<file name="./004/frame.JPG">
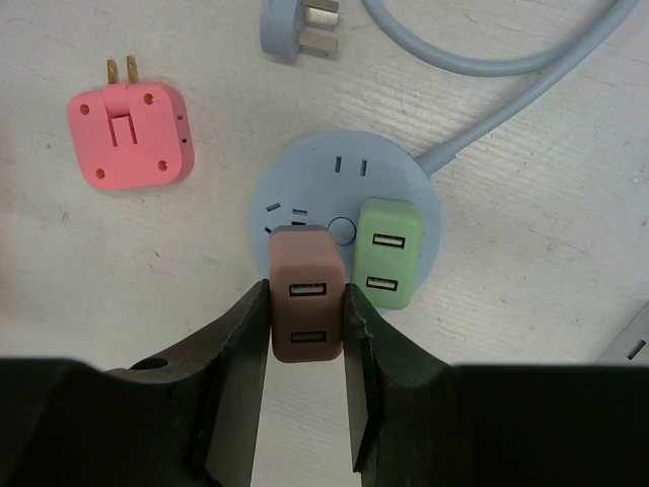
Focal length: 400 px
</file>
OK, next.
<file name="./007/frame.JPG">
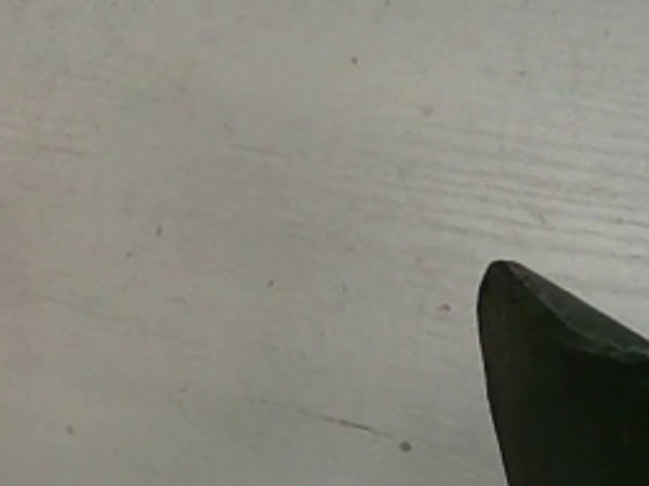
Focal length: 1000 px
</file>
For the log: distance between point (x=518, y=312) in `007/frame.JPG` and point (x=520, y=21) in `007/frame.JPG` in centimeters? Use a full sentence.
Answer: In the real scene, point (x=518, y=312) in `007/frame.JPG` and point (x=520, y=21) in `007/frame.JPG` are separated by 13.7 centimetres, point to point.
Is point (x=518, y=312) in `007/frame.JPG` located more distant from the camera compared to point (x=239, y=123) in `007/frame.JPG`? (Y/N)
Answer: N
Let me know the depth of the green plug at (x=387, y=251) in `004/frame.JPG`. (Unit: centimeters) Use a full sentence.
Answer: From where the picture was taken, the green plug at (x=387, y=251) in `004/frame.JPG` is about 15.9 centimetres away.
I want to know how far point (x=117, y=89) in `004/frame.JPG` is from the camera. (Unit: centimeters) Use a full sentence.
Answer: The distance between the camera and point (x=117, y=89) in `004/frame.JPG` comes out to 21.6 centimetres.
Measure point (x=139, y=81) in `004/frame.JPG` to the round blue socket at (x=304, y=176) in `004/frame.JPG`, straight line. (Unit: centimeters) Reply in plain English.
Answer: Straight-line distance, point (x=139, y=81) in `004/frame.JPG` to the round blue socket at (x=304, y=176) in `004/frame.JPG`: 11.9 centimetres.
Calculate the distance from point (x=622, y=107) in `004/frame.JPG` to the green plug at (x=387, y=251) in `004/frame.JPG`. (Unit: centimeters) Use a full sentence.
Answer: Going straight from point (x=622, y=107) in `004/frame.JPG` to the green plug at (x=387, y=251) in `004/frame.JPG` covers 15.0 centimetres.
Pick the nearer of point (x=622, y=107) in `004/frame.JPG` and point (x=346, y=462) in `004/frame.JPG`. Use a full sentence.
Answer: Measured from the camera, the closer of point (x=622, y=107) in `004/frame.JPG` and point (x=346, y=462) in `004/frame.JPG` is point (x=622, y=107) in `004/frame.JPG`.
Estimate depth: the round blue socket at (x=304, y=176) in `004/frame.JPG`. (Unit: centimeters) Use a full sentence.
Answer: Looking through the camera, the round blue socket at (x=304, y=176) in `004/frame.JPG` is about 20.1 centimetres away.
